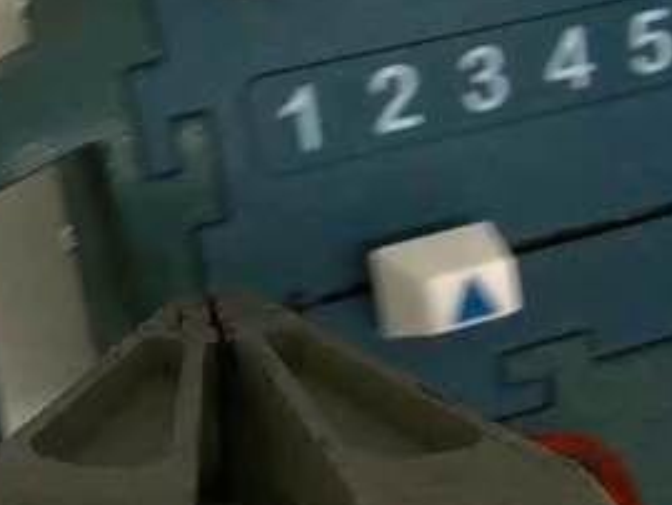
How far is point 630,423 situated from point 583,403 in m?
0.01

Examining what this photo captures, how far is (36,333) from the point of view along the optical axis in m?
0.23

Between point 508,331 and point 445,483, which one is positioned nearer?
point 445,483

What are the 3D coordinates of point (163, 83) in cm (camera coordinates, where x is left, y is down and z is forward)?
(2.5, -2.4, 15.3)

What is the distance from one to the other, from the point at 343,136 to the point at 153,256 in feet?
0.11

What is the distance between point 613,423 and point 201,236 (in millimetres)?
80

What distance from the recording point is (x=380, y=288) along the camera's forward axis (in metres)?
0.17

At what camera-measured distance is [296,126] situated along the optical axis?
0.532 feet

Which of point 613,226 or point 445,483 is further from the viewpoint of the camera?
point 613,226

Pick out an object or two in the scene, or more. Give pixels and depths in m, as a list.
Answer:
- bottom slider (448, 281): 0.161 m

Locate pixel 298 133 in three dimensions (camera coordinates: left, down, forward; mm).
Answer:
(6, -18, 163)

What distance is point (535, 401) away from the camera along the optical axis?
0.19m

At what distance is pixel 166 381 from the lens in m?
0.10

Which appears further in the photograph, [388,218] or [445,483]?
[388,218]

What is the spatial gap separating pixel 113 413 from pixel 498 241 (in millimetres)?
98

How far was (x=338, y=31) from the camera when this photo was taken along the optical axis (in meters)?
0.16

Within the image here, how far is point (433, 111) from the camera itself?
0.17 metres

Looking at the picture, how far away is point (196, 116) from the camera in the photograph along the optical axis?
157 millimetres
